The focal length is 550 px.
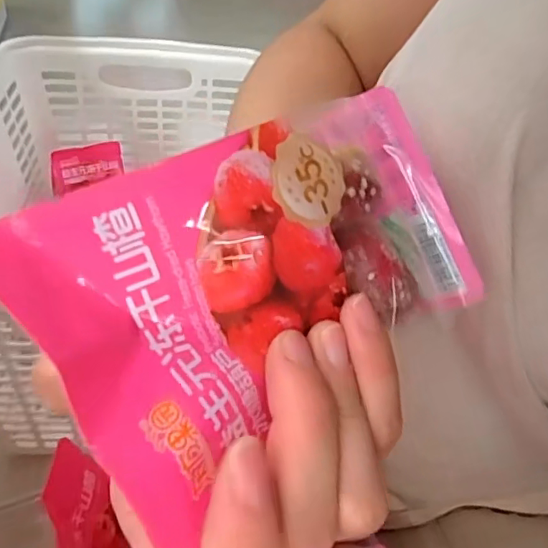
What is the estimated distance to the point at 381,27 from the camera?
26.8 centimetres

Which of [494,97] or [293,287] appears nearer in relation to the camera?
[293,287]

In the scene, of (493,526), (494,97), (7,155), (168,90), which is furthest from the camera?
(168,90)

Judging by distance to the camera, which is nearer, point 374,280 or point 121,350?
point 121,350

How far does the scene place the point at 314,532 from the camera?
0.127 meters

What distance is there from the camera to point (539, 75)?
0.551 feet

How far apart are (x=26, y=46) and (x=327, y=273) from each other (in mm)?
597

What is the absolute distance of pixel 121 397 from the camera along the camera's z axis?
4.66 inches

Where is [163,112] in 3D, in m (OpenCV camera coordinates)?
(-0.135, -0.198, 0.673)

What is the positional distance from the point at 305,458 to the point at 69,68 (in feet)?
2.068

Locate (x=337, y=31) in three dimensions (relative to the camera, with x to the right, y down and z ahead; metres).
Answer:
(0.035, -0.133, 0.294)

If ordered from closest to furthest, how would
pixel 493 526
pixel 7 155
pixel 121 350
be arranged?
pixel 121 350 → pixel 493 526 → pixel 7 155

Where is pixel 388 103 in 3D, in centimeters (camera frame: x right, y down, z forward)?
(3.8, -5.7, 18.0)

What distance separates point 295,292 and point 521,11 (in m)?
0.122

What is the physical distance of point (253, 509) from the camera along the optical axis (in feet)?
0.382

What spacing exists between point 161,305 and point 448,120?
12.3cm

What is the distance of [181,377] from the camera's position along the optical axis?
130mm

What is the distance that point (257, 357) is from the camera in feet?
0.481

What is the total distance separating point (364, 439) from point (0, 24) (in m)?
1.194

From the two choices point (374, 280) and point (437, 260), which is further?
point (437, 260)

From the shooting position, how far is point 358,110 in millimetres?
183

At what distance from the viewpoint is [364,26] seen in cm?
27.9

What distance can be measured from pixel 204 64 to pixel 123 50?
9.4 cm
